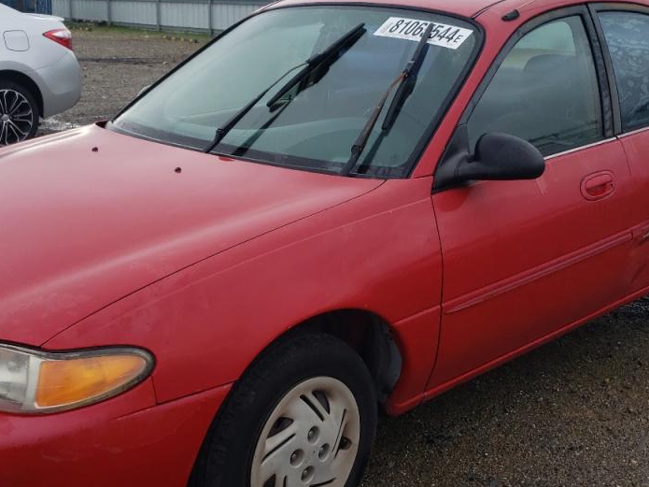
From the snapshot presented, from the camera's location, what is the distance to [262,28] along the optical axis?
152 inches

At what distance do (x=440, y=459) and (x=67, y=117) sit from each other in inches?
323

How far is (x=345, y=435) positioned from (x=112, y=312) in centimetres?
88

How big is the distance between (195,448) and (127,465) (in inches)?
7.3

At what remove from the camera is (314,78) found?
3322 millimetres

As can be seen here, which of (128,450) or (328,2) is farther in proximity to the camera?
(328,2)

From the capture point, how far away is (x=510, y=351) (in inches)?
133

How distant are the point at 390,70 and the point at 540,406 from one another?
147 centimetres

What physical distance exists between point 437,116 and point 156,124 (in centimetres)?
110

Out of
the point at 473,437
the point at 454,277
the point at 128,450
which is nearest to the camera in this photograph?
the point at 128,450

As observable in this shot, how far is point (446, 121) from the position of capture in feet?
9.94

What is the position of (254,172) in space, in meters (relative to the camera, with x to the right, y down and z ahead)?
(-0.22, -0.22, 2.95)

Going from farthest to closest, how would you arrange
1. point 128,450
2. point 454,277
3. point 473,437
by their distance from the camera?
point 473,437
point 454,277
point 128,450

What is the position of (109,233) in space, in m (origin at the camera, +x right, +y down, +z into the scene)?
(-0.58, -0.03, 2.57)

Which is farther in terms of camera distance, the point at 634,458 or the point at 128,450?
the point at 634,458

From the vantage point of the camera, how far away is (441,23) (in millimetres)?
3340

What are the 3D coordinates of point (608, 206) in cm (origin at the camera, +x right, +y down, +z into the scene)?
(101, -13, 350)

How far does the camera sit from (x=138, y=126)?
11.8 ft

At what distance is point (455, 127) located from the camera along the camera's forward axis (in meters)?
3.03

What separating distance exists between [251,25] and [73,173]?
1228 millimetres

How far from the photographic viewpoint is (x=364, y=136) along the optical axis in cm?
303

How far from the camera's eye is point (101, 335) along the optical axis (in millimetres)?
2208
